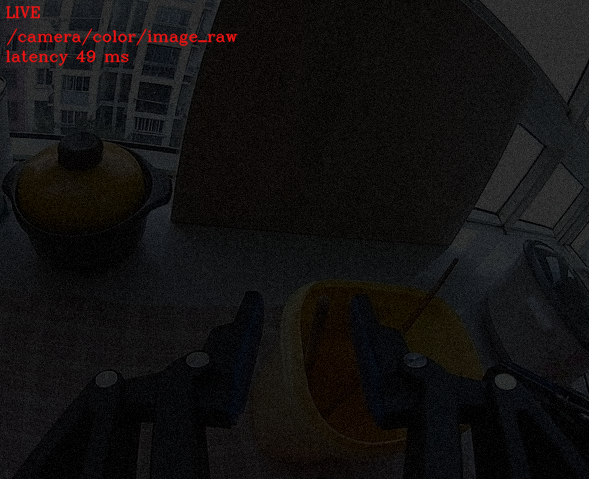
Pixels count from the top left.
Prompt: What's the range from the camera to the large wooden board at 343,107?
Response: Around 0.343 meters.

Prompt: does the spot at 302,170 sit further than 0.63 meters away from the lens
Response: No.

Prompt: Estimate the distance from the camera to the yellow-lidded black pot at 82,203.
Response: The camera is 0.225 meters from the yellow-lidded black pot at 82,203.

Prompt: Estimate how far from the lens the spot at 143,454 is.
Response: Close to 0.178 meters.

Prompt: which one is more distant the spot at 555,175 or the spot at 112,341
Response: The spot at 555,175 lies farther out.

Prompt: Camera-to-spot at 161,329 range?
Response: About 0.266 meters.

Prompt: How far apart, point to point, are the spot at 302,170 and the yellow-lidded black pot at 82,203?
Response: Looks like 0.259 meters.

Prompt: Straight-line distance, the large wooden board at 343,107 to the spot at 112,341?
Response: Around 0.353 meters.

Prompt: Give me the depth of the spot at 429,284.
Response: Roughly 0.481 meters.

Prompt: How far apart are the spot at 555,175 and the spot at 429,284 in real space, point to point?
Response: Around 0.858 meters, point to point.

